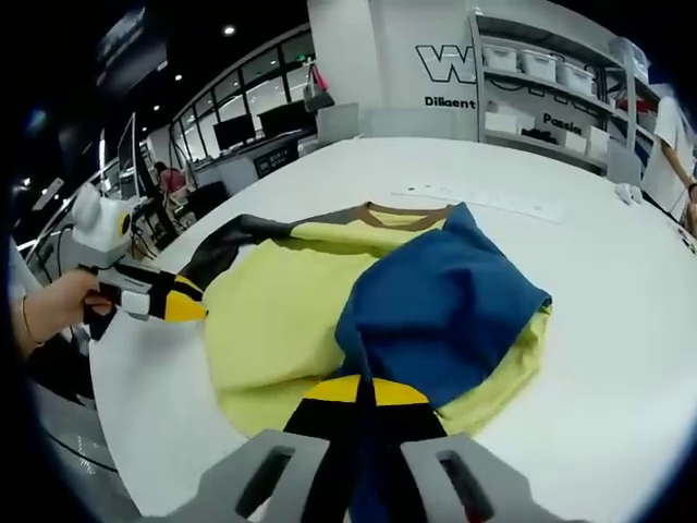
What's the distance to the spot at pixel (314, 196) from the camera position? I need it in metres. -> 0.408 m
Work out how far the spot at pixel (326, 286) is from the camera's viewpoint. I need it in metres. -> 0.215 m
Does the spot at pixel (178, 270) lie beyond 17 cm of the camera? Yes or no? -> yes
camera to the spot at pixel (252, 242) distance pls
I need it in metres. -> 0.308 m
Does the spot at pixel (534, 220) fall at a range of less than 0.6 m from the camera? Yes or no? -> yes
